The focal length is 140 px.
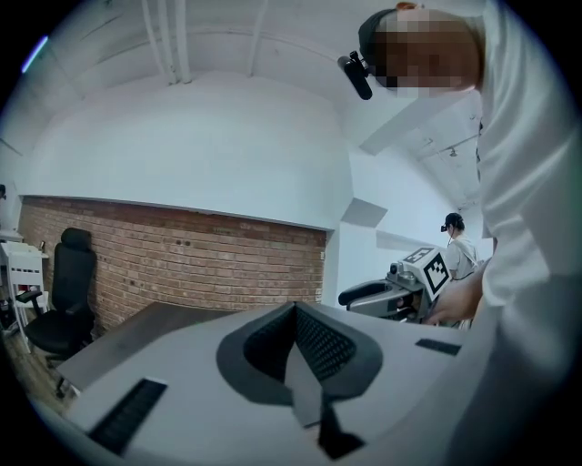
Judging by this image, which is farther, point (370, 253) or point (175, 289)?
point (370, 253)

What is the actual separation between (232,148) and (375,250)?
1414 mm

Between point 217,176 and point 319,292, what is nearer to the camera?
point 217,176

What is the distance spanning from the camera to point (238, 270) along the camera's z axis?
36.53 inches

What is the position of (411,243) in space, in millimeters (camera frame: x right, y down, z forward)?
(1570, 140, 1445)

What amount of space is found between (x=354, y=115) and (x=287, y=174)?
3.116ft

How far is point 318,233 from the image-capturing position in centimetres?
115.5

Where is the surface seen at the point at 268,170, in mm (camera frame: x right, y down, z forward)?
(-158, -450, 937)

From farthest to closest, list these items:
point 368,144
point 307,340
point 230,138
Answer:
point 368,144 → point 230,138 → point 307,340

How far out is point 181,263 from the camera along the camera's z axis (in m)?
0.806

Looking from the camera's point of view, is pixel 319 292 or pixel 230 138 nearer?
pixel 230 138

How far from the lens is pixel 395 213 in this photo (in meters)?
1.281

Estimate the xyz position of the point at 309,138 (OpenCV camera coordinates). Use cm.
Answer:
(17.1, -84.8, 109.2)

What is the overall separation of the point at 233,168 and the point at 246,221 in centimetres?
38.9

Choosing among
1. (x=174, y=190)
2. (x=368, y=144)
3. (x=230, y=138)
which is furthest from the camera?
(x=368, y=144)

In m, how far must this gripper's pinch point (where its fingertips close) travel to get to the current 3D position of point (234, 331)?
0.062

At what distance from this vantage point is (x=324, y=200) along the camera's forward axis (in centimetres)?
104.8

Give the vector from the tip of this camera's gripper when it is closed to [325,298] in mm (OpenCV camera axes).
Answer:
(275, 484, 937)

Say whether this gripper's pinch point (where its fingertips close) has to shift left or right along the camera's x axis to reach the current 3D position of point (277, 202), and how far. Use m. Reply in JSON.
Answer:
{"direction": "left", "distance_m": 0.096}

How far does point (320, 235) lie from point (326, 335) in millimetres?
1115

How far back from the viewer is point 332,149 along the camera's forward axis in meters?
1.155

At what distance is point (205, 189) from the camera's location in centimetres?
79.2

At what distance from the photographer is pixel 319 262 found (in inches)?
44.39

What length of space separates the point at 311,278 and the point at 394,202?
122.6 cm

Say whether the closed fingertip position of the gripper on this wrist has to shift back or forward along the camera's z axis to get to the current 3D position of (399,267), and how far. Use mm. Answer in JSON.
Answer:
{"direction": "forward", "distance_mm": 109}

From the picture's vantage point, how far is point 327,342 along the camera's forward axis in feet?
0.221

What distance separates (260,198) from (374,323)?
911 mm
